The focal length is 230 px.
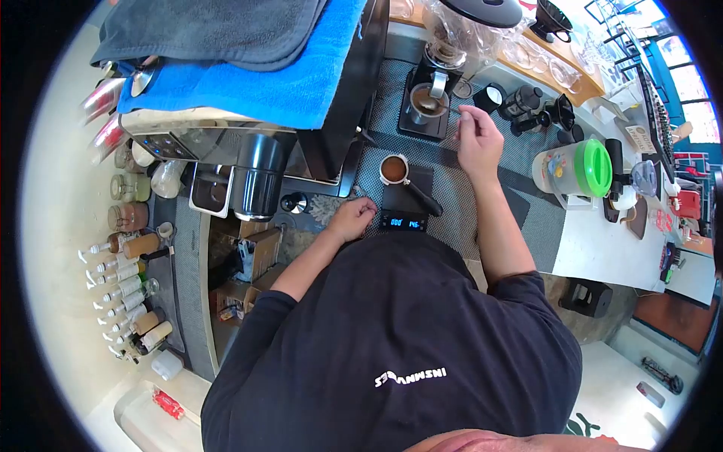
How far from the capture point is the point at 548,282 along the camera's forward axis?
168.3 cm

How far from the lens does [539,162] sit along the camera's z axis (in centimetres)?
60.9

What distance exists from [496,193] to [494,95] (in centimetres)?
35.5

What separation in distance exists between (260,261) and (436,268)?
108.9 centimetres

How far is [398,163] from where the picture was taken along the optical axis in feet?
1.738

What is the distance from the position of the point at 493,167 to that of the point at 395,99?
14.72 inches

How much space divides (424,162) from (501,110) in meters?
0.330

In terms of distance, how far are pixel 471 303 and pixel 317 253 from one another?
0.349 metres

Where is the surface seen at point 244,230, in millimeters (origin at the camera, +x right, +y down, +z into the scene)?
(-650, 33, 1008)

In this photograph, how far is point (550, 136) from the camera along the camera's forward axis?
613mm

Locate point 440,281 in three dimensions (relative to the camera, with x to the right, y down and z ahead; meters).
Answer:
(0.094, 0.085, 0.323)

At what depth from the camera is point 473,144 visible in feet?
1.170

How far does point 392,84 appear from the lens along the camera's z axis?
586 millimetres

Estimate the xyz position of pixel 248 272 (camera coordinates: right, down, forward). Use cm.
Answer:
(-70.9, 26.7, 111.6)

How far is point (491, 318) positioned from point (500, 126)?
0.624 m

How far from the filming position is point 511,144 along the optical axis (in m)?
0.623

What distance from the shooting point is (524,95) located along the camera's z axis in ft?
1.523

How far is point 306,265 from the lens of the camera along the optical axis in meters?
0.473
